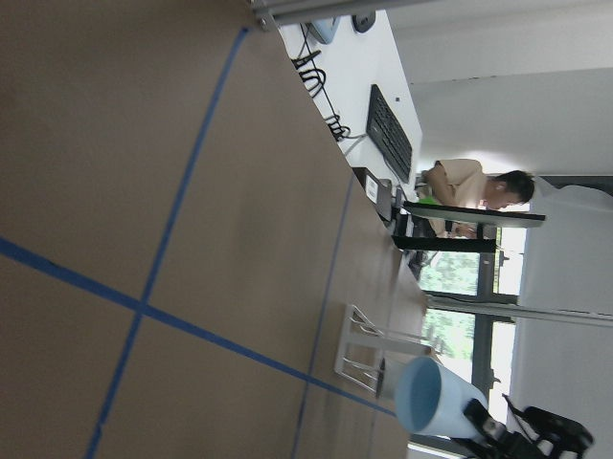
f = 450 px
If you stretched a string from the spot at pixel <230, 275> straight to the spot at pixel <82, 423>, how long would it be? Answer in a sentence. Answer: I get 22.3 centimetres.
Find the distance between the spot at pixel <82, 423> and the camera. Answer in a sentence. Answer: That's 36.8 centimetres.
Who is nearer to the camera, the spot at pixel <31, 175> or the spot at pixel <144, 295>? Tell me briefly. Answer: Going with the spot at pixel <31, 175>.
